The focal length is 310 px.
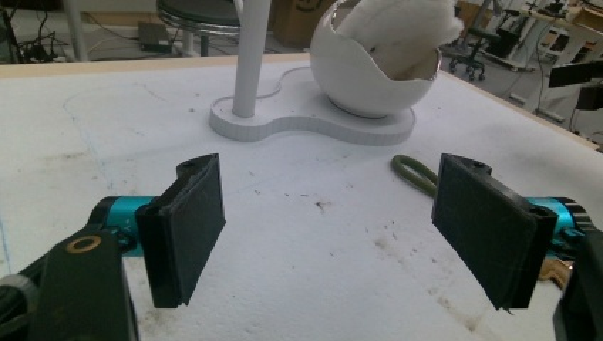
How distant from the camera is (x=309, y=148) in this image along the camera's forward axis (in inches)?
11.45

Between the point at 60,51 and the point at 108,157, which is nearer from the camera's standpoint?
the point at 108,157

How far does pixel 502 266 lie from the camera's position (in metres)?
0.07

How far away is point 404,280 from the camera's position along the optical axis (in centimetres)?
19.5

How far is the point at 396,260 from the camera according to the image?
0.21 meters

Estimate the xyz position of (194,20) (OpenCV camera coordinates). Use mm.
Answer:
(-341, -476, 973)

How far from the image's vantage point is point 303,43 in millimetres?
2657

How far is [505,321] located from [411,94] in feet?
0.67

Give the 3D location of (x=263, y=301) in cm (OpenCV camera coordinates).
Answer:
(-2.0, 7.0, 16.4)

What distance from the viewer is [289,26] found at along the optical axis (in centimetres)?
251.9

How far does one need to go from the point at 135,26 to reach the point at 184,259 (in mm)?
2749

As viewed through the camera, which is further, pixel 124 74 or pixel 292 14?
pixel 292 14

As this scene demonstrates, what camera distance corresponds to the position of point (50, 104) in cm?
25.4

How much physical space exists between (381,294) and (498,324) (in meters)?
0.07

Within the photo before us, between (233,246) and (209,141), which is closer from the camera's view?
(233,246)

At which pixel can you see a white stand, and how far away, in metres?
[313, 118], 0.310 metres

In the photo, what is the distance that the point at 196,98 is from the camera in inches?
12.43

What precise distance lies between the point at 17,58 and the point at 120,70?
4.644ft
